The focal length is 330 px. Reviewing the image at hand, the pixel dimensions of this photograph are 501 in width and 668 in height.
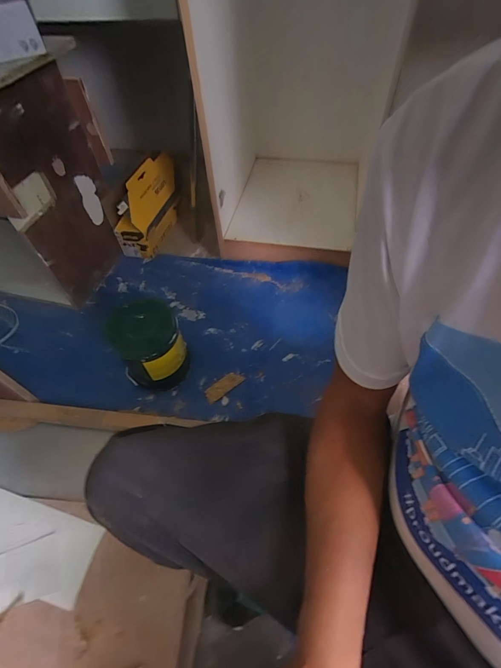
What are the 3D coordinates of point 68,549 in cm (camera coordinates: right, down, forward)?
(-35.9, 42.5, 65.7)

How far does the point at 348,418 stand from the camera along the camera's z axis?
367mm

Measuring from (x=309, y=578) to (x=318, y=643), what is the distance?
0.045 metres

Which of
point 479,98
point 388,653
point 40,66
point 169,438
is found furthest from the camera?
point 40,66

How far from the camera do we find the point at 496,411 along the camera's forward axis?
20.9 cm

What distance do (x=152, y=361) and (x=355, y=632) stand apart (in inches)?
26.57

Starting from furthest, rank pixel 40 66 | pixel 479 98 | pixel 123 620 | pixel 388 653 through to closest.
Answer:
pixel 40 66
pixel 123 620
pixel 388 653
pixel 479 98

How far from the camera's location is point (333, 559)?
319mm

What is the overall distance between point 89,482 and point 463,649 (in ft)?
1.342

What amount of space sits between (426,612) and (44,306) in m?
1.300

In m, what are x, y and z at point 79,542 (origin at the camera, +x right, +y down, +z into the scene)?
(-0.340, 0.415, 0.662)

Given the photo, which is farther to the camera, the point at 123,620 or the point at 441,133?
the point at 123,620

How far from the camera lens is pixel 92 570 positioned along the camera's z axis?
642mm

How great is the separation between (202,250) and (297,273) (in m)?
0.456

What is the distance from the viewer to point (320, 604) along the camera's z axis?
0.985 feet

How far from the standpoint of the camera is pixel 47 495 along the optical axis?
728 mm

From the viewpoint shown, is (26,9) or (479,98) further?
(26,9)

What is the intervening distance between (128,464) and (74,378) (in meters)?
0.753

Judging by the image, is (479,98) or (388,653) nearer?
(479,98)

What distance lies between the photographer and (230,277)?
130.4 centimetres

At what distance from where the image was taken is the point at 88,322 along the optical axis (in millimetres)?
1181

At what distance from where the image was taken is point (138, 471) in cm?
38.3

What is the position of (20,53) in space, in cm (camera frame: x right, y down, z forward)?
(-52.6, -64.1, 76.3)
